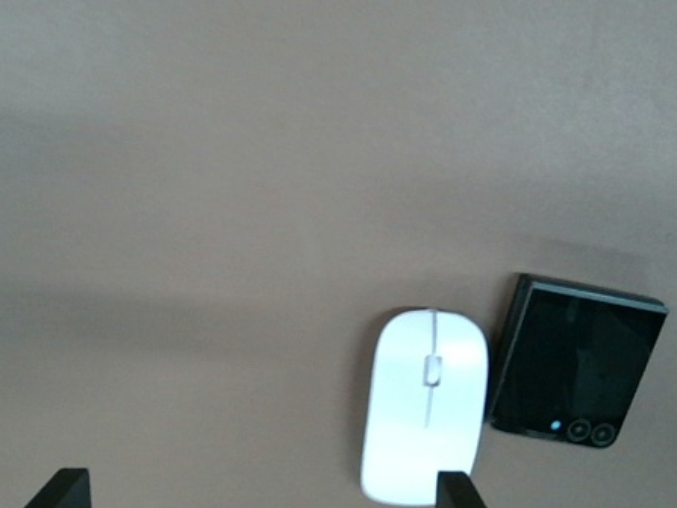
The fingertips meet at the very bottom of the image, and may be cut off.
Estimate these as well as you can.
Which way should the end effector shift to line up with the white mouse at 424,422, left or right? right
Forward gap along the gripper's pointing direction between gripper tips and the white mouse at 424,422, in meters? 0.127 m
